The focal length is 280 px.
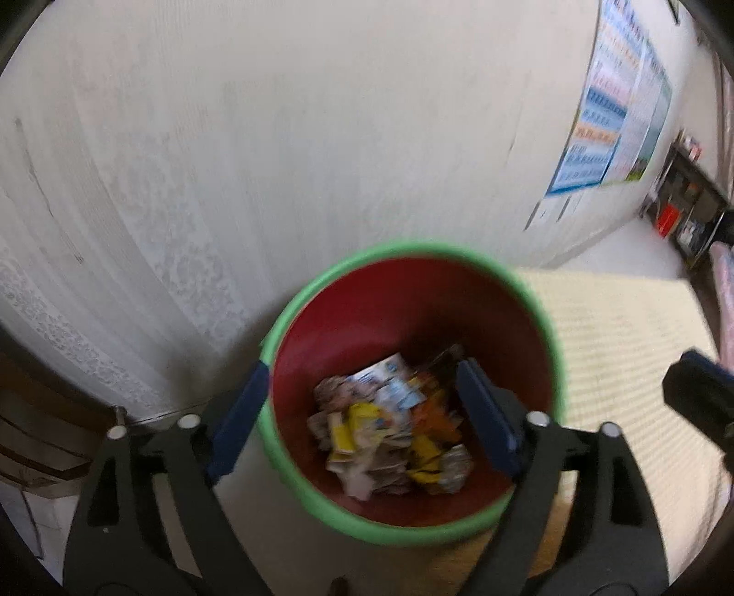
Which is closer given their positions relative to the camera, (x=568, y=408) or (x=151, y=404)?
(x=568, y=408)

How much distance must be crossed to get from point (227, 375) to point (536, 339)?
1.705 feet

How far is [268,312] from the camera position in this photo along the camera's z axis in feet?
1.346

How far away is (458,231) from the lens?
473 mm

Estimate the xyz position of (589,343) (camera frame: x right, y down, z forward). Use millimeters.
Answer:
(245, 59, 233)

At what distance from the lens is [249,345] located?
0.451 meters

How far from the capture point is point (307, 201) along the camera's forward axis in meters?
0.301

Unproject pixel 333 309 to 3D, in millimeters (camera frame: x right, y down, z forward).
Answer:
(-29, 19, 268)

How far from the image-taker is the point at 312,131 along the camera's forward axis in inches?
9.44

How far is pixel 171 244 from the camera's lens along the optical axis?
0.829 feet

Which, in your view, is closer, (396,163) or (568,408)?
(568,408)

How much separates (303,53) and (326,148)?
10.5 centimetres

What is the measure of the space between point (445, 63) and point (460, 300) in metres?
0.263

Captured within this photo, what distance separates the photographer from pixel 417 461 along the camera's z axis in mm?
263

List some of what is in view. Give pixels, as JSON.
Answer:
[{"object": "shelf", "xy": [684, 202]}, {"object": "poster", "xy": [606, 106]}]

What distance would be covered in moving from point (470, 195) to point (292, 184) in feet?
0.929

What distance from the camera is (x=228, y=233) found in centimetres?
28.2

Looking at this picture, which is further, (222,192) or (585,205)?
(585,205)
